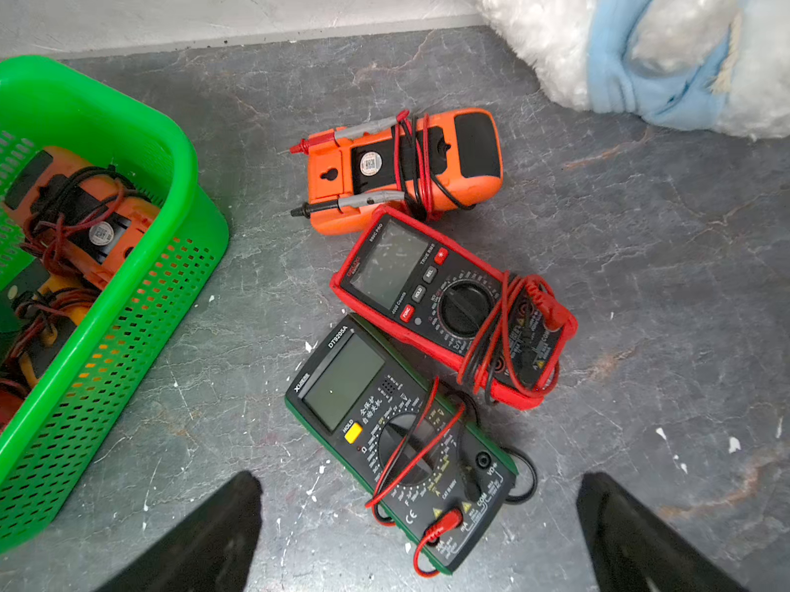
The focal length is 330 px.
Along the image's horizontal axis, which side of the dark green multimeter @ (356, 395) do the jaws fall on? right
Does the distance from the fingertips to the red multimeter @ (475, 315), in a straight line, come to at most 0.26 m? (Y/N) Y.
